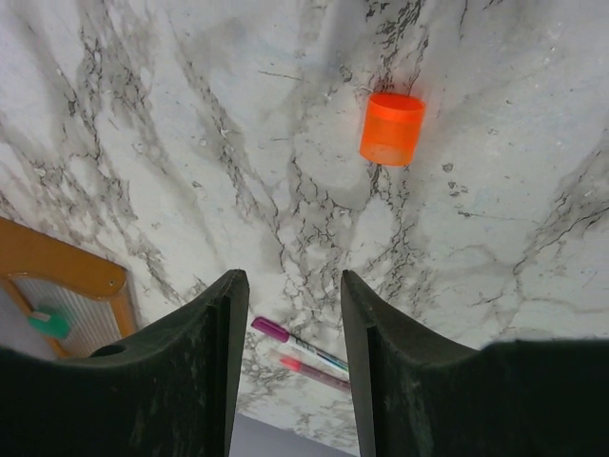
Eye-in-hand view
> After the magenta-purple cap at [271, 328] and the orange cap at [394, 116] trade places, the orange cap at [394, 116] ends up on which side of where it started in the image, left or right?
Left.
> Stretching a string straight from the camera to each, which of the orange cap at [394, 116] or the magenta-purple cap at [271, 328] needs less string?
The orange cap.
